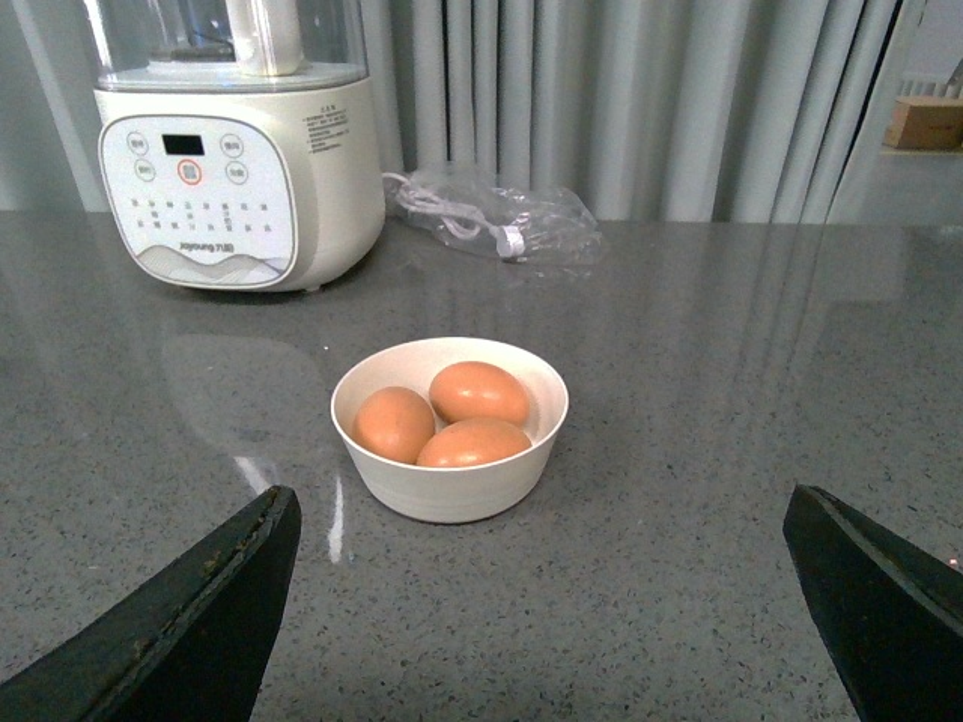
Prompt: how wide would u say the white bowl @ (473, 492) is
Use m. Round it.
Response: 0.11 metres, roughly.

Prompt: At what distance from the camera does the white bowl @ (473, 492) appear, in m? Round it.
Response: 0.27 metres or so.

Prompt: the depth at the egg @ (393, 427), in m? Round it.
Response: The depth is 0.29 metres.

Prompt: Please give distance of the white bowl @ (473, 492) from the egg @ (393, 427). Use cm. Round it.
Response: Straight line: 5 centimetres.

